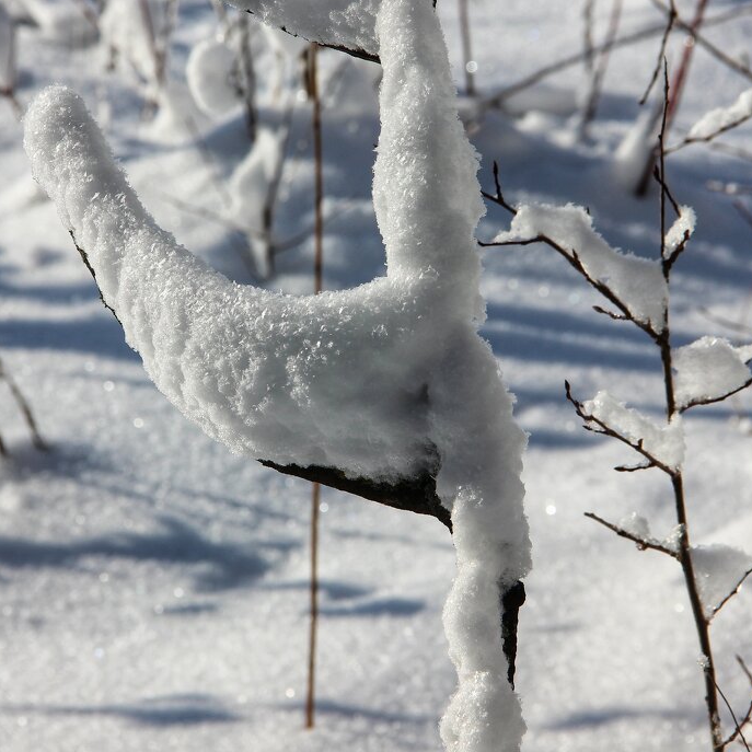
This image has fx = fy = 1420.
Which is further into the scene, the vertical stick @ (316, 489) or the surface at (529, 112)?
The surface at (529, 112).
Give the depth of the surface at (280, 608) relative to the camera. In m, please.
1.093 meters.
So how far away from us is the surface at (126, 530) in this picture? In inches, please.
46.2 inches.
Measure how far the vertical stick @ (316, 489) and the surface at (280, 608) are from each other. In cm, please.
22.0 centimeters.
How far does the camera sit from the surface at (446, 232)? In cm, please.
65.8 centimeters.
